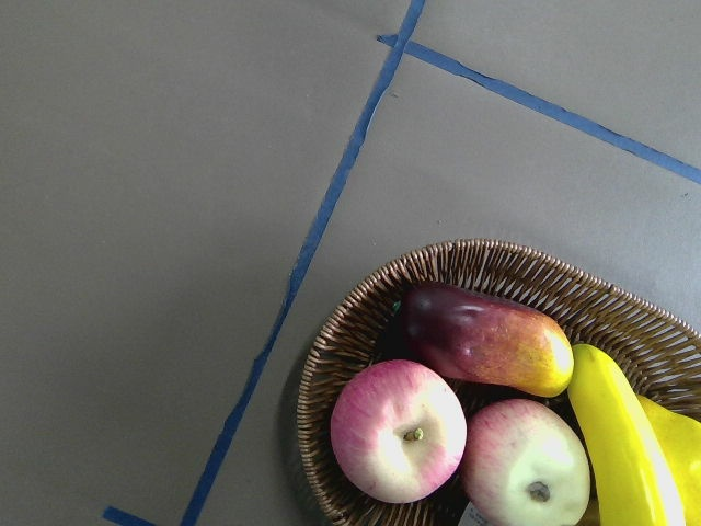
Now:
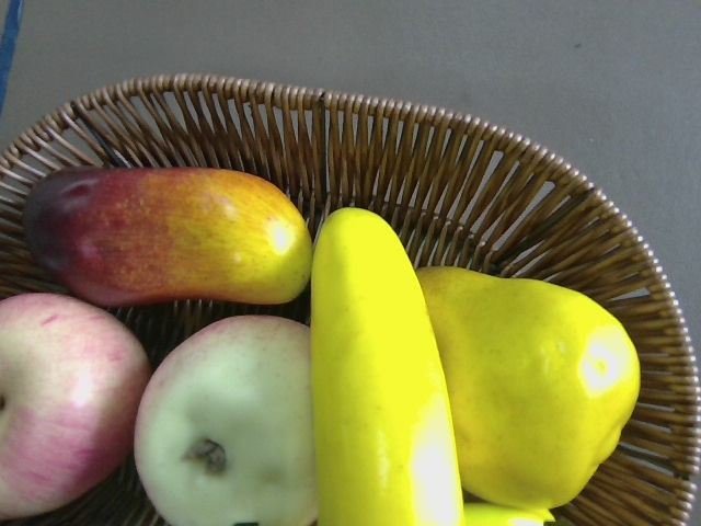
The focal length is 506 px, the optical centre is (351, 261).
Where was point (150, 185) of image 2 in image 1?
[512, 321]
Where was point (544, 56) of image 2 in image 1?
out of view
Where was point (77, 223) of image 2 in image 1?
[465, 333]
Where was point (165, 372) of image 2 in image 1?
[512, 437]
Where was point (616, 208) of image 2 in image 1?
out of view
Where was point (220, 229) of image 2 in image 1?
[547, 357]
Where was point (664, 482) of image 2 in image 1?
out of view
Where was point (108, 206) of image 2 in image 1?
[486, 328]
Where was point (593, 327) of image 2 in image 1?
out of view
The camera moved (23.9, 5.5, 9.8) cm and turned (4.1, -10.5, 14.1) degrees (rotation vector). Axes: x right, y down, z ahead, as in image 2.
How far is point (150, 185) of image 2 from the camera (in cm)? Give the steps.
Match in image 1: (512, 321)
Lens distortion: small
Without the rotation = (512, 321) rotated by (-4.1, 10.5, -14.1) degrees = (639, 307)
Shift in x = 639 - 150 = 489 px
Pixels from centre = 639 - 351 = 288 px
Depth = (focal length · move right - pixels from centre · move ahead) / shift = (506 · 23.9 - 288 · 9.8) / 489 = (12093.4 - 2822.4) / 489 = 9271 / 489 = 19.0 cm
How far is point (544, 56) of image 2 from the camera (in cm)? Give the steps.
Match in image 1: out of view, so can't triangulate
Depth by eye ≈ 23.1 cm
